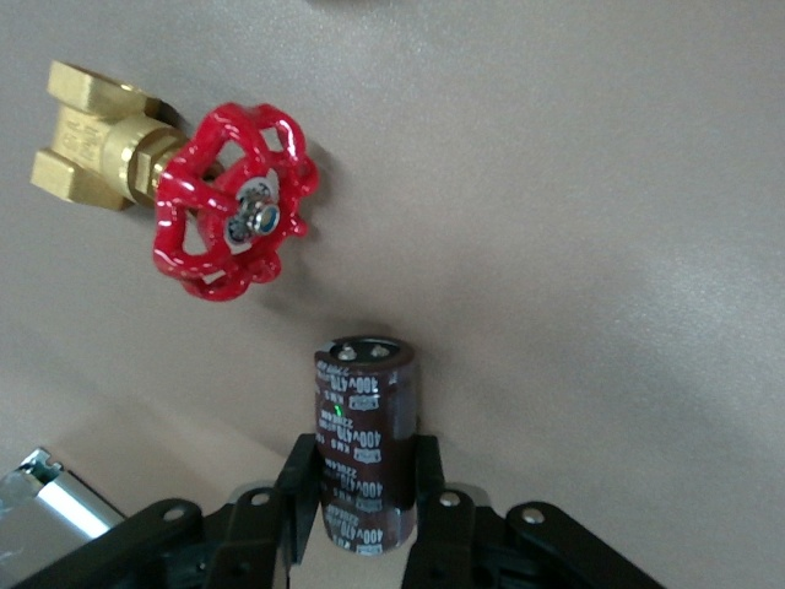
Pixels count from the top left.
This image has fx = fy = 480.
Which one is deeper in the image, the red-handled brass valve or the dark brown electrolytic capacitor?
The dark brown electrolytic capacitor
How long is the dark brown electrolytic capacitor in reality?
2.6 inches
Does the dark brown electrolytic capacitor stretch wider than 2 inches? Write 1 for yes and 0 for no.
0
